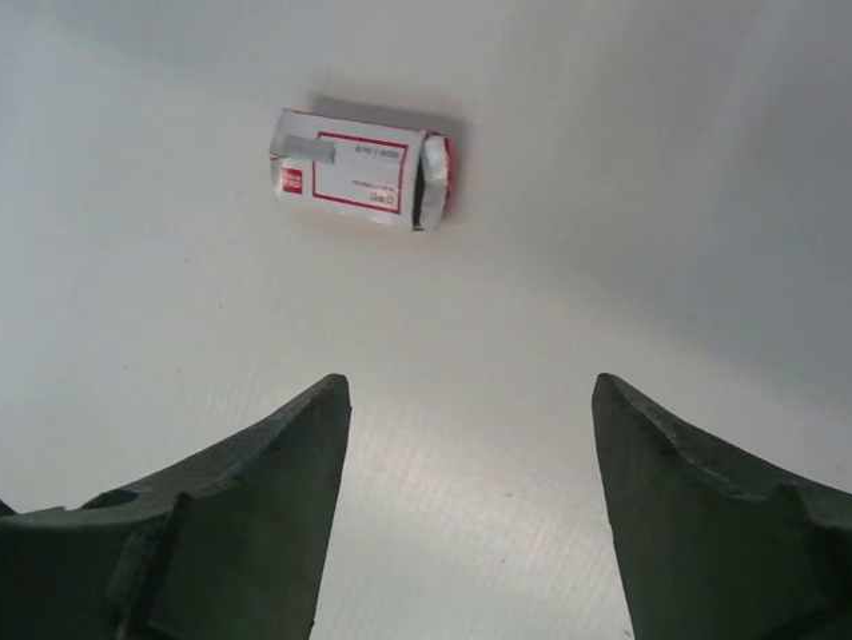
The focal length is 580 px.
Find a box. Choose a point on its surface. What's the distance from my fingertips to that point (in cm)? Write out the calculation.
Where the fingertips would meet: at (470, 386), depth ≈ 14.9 cm
Box: at (367, 171), depth ≈ 22.2 cm
Ahead = object depth − fingertip depth = 22.2 − 14.9 = 7.3 cm
Right of the fingertips ≈ -4.1 cm
Down from the fingertips ≈ -7.4 cm
Straight-line distance = √(ahead² + right² + down²) = √(7.3² + (-4.1)² + (-7.4)²) = 11.2 cm
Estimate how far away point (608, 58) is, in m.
0.20
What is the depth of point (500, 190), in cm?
22.1
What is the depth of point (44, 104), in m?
0.31
